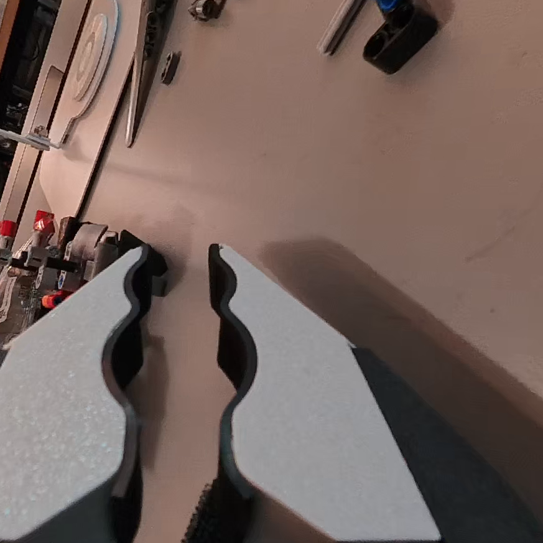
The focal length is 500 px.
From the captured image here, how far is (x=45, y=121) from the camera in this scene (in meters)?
0.493

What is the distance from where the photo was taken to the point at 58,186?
36.9 centimetres

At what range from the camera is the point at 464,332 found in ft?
0.343

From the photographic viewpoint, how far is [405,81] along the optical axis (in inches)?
5.25

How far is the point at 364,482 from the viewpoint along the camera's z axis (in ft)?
0.235

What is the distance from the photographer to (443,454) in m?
0.078

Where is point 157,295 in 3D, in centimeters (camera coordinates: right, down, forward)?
(-4.9, 1.0, 20.2)

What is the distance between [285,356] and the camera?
0.093 m

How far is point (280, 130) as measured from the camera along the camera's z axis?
6.63 inches

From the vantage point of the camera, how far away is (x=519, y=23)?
0.376ft

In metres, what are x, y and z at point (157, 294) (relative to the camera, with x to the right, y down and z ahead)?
(-0.049, 0.010, 0.202)

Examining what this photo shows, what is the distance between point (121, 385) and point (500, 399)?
7.1cm

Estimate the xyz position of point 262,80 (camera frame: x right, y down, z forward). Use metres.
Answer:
(-0.006, -0.067, 0.184)
